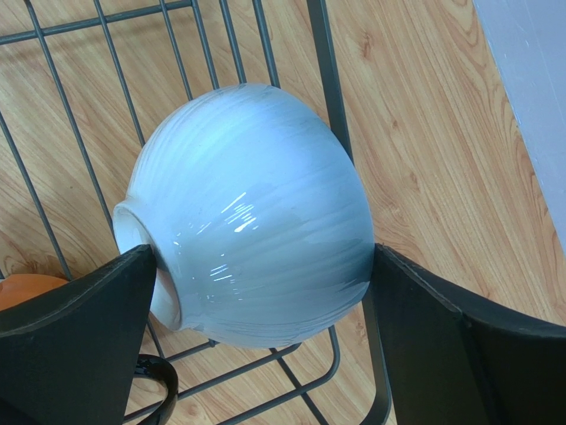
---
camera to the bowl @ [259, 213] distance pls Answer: about 12.0 centimeters
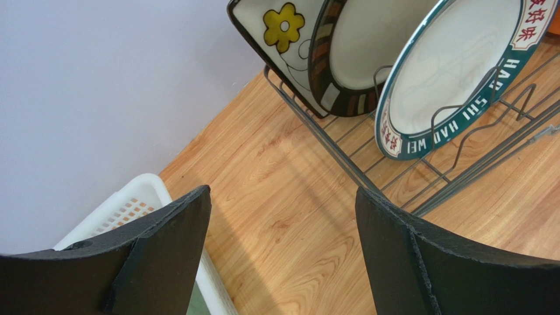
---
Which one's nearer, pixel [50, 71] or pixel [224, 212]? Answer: pixel [50, 71]
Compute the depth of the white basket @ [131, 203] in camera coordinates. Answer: about 38.2 centimeters
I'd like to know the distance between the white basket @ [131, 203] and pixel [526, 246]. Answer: about 45.8 centimeters
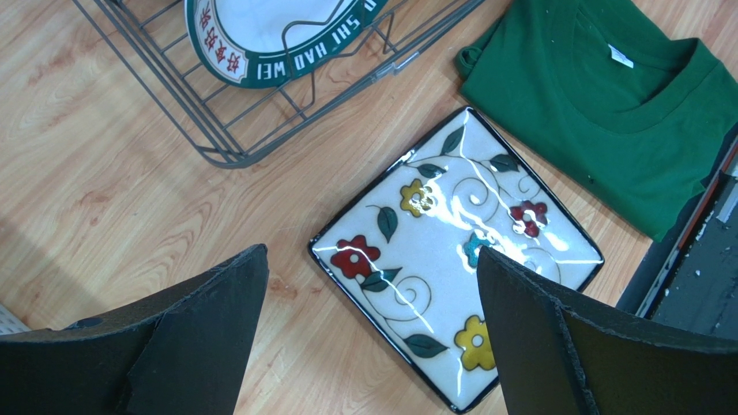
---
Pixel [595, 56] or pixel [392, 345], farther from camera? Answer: pixel [595, 56]
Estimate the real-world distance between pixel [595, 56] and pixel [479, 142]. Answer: about 15.9 centimeters
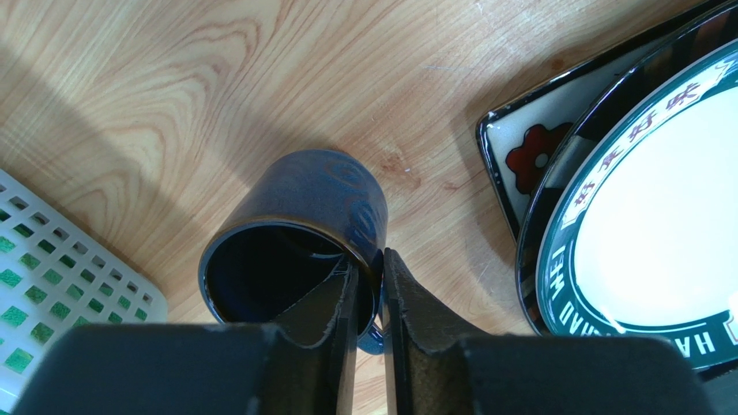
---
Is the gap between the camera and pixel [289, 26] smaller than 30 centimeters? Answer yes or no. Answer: yes
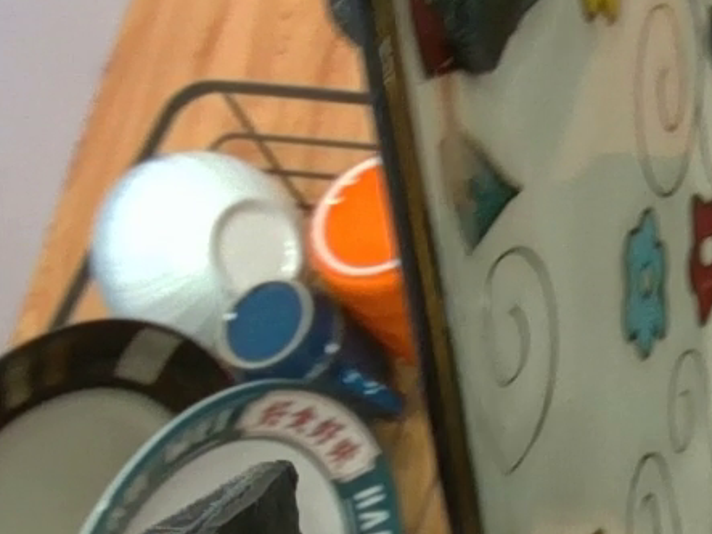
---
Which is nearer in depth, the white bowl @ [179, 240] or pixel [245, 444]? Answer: pixel [245, 444]
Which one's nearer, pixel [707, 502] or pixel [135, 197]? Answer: pixel [707, 502]
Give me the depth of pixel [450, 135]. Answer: about 14.4 centimeters
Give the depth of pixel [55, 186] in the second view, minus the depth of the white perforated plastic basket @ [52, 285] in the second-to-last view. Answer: 25.2 centimeters
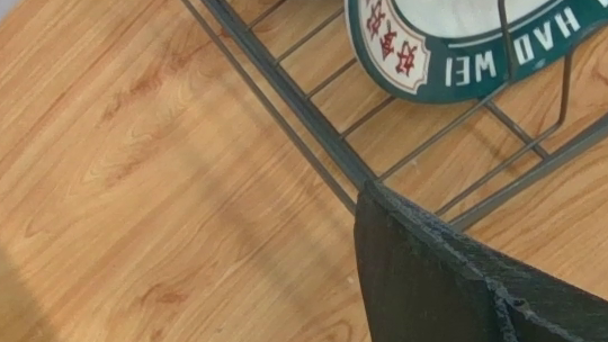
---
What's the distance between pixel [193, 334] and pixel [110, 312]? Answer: about 4.9 centimeters
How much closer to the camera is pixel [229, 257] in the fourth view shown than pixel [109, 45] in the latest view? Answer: 30.8 centimeters
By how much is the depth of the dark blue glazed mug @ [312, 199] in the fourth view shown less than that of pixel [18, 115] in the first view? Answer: 6.3 centimeters
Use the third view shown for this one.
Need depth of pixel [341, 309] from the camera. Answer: about 34.6 centimeters
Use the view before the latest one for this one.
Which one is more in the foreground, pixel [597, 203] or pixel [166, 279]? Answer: pixel [597, 203]
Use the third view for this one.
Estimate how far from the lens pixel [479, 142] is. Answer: about 36.6 centimeters
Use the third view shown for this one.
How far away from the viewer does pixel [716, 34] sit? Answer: about 43.8 centimeters
